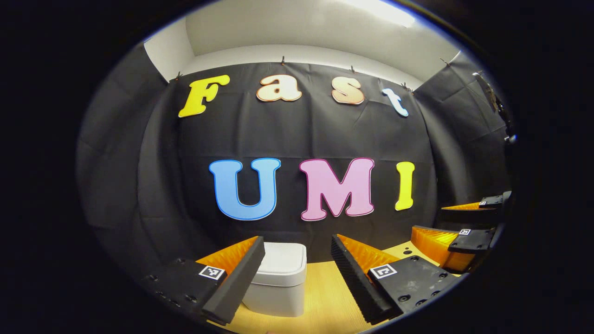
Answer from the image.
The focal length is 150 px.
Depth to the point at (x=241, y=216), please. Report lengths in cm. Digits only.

61.6

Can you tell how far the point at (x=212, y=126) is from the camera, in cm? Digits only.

62.5

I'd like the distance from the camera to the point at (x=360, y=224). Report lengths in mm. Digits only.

637

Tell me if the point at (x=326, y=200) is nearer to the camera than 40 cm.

No

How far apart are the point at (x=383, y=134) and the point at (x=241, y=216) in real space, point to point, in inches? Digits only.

32.7

